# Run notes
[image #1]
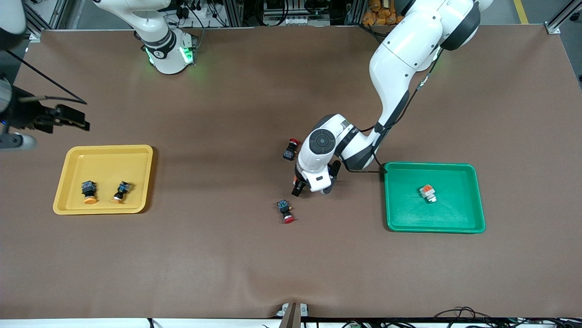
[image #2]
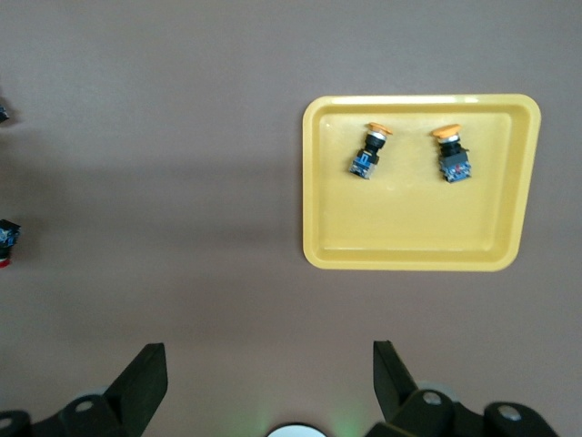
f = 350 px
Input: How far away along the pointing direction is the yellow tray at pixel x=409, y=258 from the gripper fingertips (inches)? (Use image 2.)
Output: 15.4 in
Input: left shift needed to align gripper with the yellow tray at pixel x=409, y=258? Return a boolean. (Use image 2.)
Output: False
